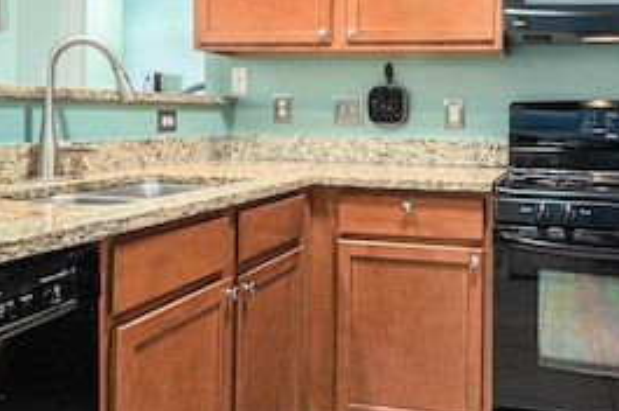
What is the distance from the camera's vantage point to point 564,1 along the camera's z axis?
202 cm

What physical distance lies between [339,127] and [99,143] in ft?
3.12

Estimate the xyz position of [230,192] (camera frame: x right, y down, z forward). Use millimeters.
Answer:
(-181, -38, 1669)

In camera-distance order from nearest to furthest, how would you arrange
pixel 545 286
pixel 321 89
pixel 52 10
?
pixel 545 286, pixel 321 89, pixel 52 10

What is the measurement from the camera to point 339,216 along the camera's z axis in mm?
2162

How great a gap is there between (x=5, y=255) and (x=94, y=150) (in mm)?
1026

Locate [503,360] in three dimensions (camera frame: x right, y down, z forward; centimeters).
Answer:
(58, 45, 200)

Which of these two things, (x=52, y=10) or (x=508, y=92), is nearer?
(x=508, y=92)

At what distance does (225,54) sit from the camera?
2.73m

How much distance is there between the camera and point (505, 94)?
248 centimetres

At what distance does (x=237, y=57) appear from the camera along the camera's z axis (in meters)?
2.82

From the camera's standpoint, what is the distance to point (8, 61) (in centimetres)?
416

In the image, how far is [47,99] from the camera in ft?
6.21

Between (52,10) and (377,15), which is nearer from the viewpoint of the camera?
(377,15)

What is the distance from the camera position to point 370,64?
2657mm

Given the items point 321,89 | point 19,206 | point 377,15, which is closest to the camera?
point 19,206

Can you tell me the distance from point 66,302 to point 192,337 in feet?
1.43

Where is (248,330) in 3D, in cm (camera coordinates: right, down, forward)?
(-15, 32, 185)

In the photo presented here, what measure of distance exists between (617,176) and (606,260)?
0.54m

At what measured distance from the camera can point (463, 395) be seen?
82.3 inches

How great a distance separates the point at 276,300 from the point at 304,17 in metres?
1.02

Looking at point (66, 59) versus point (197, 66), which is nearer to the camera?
point (66, 59)

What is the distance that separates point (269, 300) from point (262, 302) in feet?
0.15
